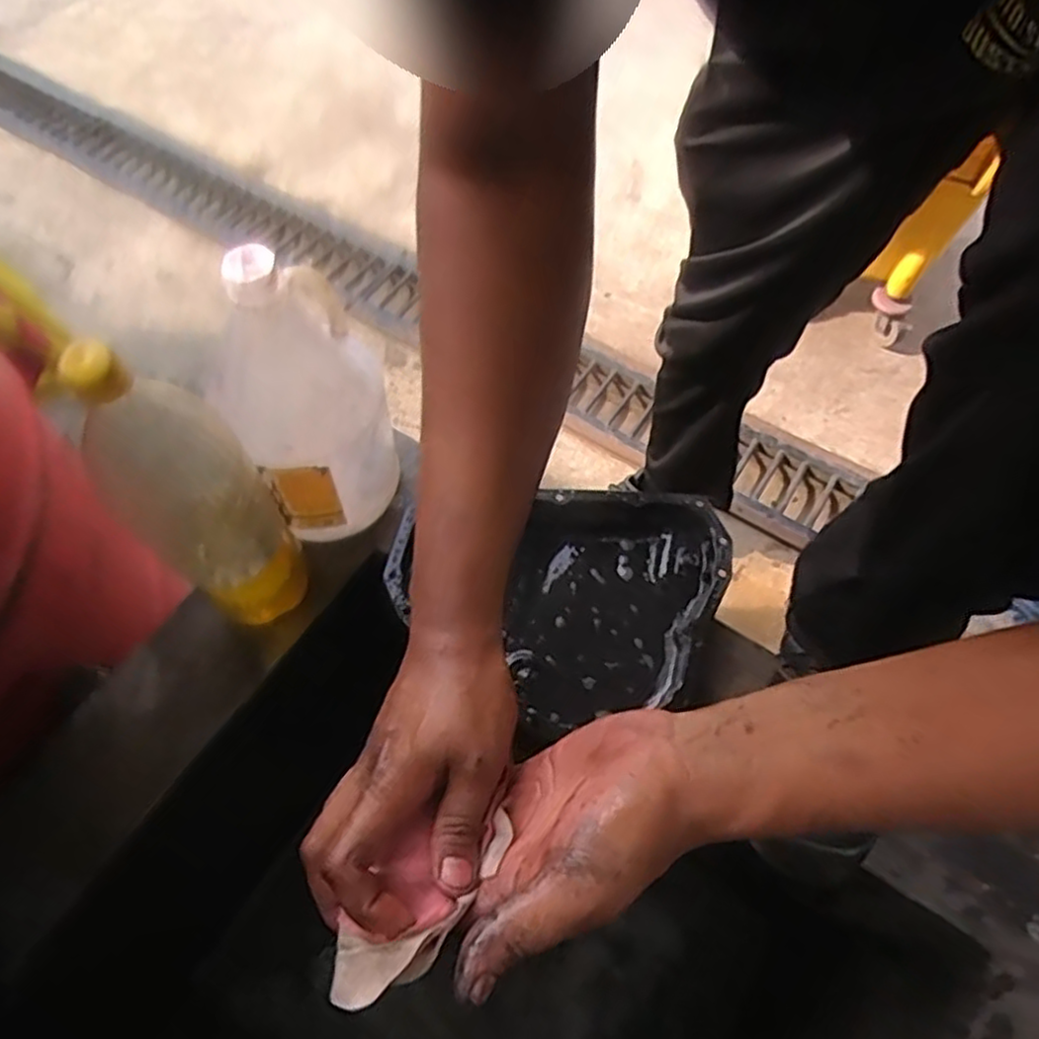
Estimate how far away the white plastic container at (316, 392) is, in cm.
57.2
